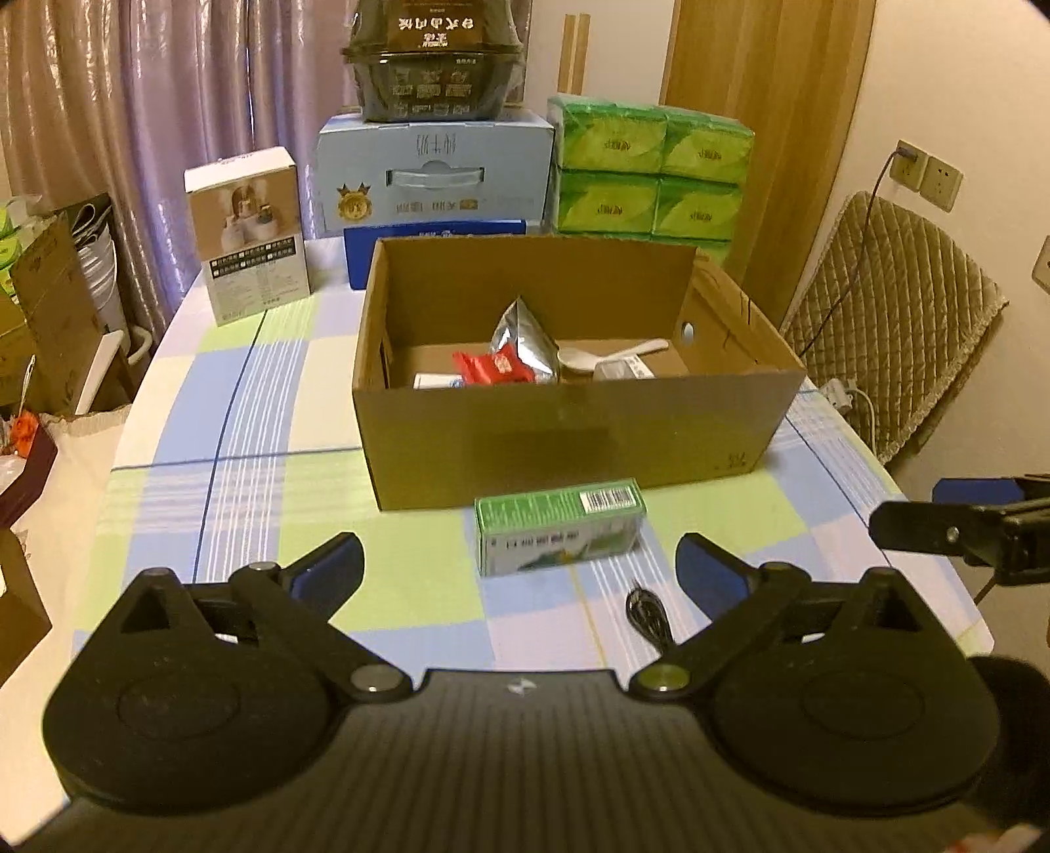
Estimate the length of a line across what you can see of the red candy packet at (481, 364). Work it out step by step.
Real span: about 5.7 cm
Edges: (456, 366), (522, 362)
Span in pixels = sqrt((522 - 456)^2 + (366 - 362)^2) = 66 px
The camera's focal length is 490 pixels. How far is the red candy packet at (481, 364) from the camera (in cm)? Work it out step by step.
Distance = focal length * real span / span in pixels = 490 * 5.7 / 66 = 42.3 cm
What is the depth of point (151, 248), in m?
1.205
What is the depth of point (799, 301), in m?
1.006
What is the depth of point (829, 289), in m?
0.874
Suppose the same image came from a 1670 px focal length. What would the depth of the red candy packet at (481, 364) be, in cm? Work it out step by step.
Distance = focal length * real span / span in pixels = 1670 * 5.7 / 66 = 144.2 cm
